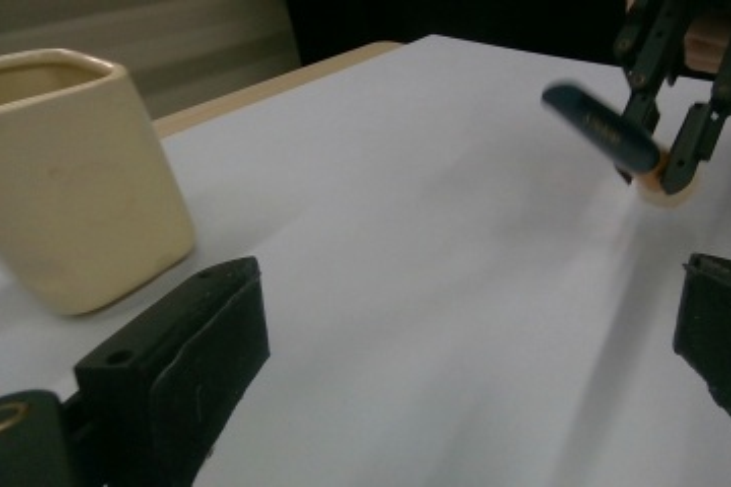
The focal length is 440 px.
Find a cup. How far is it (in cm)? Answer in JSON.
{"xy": [84, 183], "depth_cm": 19.9}
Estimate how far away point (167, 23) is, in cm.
134.6
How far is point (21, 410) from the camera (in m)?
0.054
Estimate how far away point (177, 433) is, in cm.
6.3
